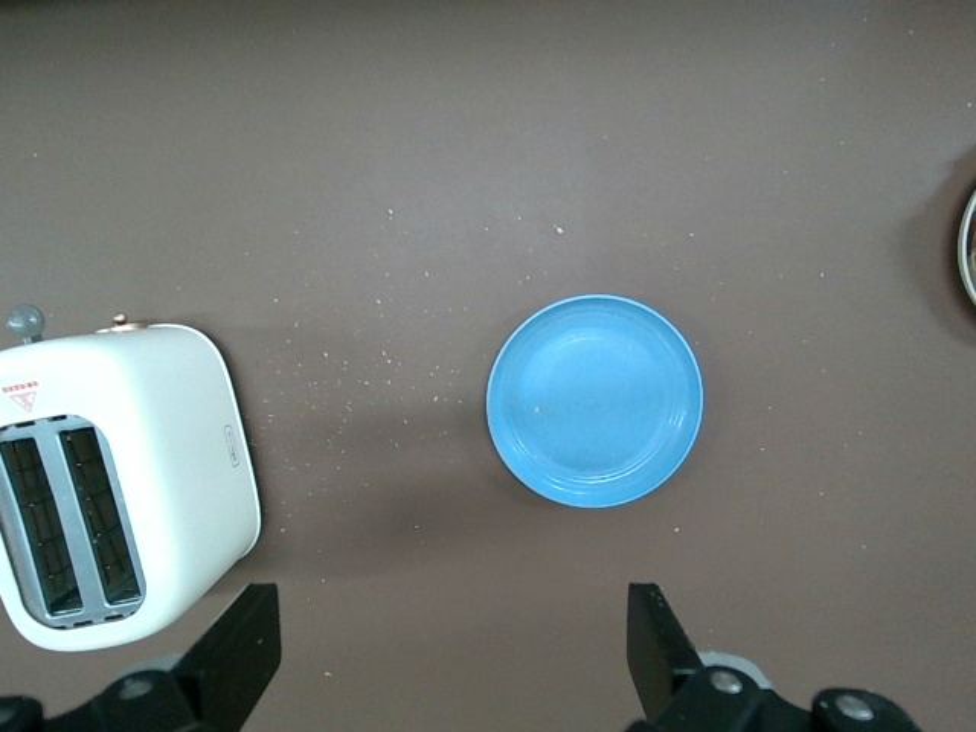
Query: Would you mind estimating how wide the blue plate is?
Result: 19.7cm
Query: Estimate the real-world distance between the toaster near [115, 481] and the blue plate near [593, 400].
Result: 38.7cm
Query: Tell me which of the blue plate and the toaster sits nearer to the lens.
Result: the toaster
